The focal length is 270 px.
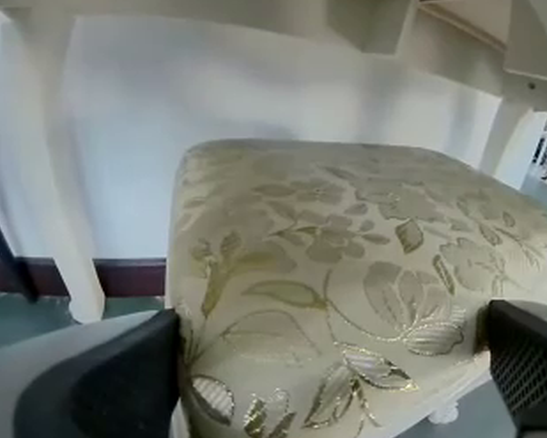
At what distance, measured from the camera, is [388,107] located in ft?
1.573

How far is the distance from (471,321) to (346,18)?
0.395 meters

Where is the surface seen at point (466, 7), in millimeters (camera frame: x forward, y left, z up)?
(242, -256, 296)

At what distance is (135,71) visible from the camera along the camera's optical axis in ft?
1.168

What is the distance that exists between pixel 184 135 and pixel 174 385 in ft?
1.335

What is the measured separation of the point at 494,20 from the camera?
0.790 feet

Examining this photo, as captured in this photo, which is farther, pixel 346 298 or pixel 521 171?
pixel 521 171

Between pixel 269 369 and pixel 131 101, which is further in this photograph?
pixel 131 101

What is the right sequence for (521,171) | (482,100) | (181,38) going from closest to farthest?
(181,38) → (482,100) → (521,171)

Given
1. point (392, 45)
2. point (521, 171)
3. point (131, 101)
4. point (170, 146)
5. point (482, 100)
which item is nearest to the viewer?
point (392, 45)

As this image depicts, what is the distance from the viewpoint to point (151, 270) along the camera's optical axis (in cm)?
52.7

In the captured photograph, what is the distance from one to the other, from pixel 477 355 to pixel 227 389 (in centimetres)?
9.0

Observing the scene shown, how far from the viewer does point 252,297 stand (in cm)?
8.4

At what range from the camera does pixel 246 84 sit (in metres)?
0.404

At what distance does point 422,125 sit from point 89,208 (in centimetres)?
69.3

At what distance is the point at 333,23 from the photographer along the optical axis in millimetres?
310

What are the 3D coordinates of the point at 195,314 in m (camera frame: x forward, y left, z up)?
(0.086, 0.025, -0.031)

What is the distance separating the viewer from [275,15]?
29.7 centimetres

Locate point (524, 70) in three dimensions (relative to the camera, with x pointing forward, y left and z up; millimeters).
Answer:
(126, -184, 111)

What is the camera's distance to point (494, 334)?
72 millimetres

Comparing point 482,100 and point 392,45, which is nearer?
point 392,45

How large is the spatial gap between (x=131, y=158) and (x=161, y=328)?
1.378ft
